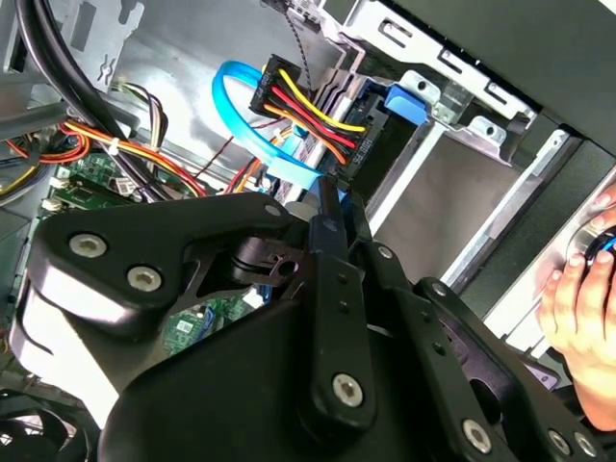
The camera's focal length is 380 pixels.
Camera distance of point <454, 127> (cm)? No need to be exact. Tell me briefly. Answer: Point <454, 127> has a depth from the camera of 16 centimetres.
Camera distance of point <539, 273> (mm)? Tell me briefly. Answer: Measured from the camera, point <539, 273> is 384 millimetres away.
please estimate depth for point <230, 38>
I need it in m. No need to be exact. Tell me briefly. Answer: The z-distance from the camera to point <230, 38> is 0.28 metres.
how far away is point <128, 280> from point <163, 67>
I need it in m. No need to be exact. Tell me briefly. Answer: Point <128, 280> lies at a distance from point <163, 67> of about 0.26 metres.
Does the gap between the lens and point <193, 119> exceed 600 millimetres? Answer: no
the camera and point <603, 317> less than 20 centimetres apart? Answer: no
